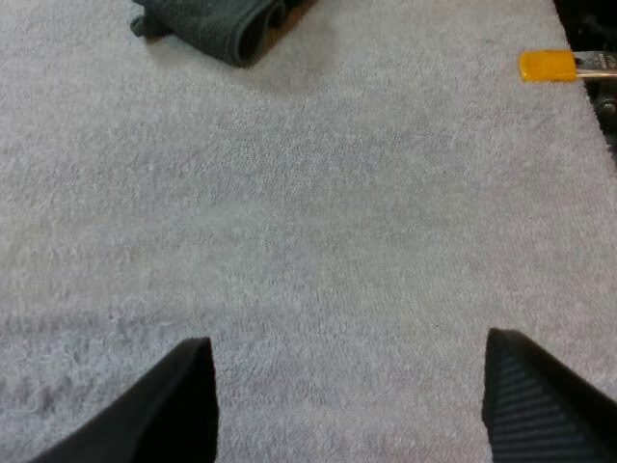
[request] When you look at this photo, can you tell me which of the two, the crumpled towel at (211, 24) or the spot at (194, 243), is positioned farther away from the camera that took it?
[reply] Of the crumpled towel at (211, 24) and the spot at (194, 243), the more remote from the camera is the crumpled towel at (211, 24).
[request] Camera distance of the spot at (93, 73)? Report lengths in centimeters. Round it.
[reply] From the viewpoint of this photo, the spot at (93, 73) is 48 centimeters away.
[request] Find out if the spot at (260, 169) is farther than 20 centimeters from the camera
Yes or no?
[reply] Yes
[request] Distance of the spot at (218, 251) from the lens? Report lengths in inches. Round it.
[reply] The range from the camera to the spot at (218, 251) is 14 inches.
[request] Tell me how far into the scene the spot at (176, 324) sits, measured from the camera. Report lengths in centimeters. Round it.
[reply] Measured from the camera, the spot at (176, 324) is 33 centimeters away.
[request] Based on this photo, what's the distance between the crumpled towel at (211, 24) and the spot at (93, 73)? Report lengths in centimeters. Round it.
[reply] From the crumpled towel at (211, 24) to the spot at (93, 73) it is 11 centimeters.
